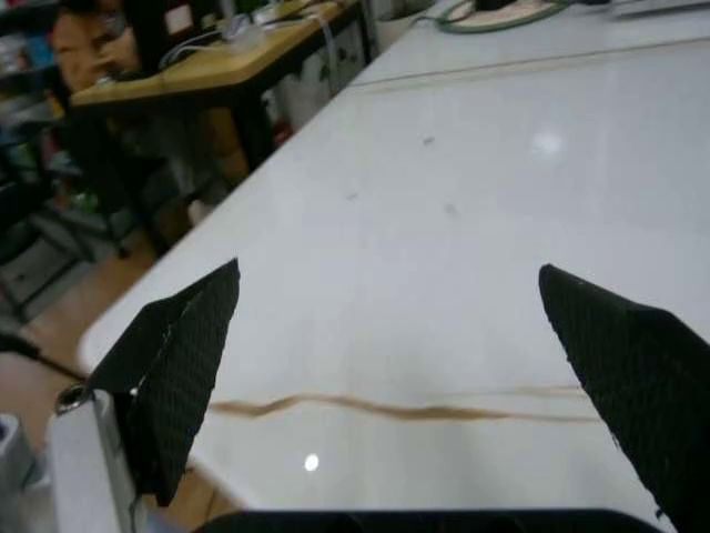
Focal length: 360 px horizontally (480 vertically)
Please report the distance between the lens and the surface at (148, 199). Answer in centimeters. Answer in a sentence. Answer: The surface at (148, 199) sits about 164.8 centimetres away.
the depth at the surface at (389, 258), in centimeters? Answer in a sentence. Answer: It's roughly 24.9 centimetres from the lens.
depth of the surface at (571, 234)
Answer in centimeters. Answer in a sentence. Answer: It's about 22.0 centimetres away.
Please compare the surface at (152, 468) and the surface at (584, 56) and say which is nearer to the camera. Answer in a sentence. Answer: I'd say the surface at (152, 468).
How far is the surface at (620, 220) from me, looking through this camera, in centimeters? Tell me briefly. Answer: Looks like 21.7 centimetres.
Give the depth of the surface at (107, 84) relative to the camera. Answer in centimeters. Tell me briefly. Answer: About 130.3 centimetres from the camera.
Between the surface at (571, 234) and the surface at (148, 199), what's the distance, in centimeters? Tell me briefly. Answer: Around 180.2 centimetres, point to point.
